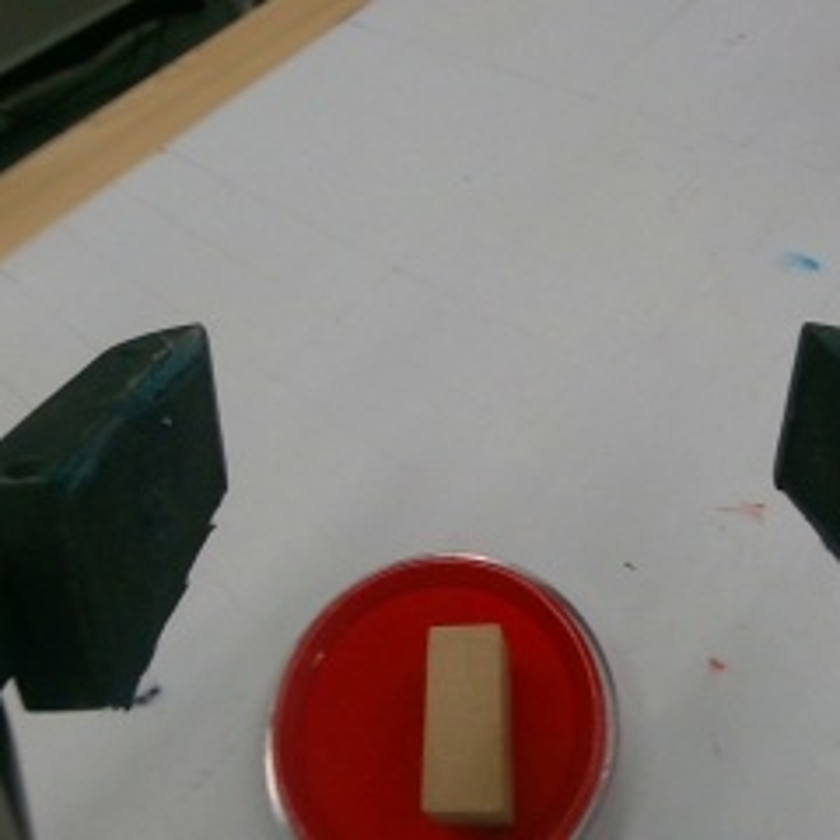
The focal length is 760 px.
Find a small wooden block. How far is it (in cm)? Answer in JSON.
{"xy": [470, 750], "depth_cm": 14.2}
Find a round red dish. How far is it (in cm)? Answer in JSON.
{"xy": [351, 698], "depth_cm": 17.6}
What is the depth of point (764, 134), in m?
0.288
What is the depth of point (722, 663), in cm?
18.0
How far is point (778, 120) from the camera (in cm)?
29.1
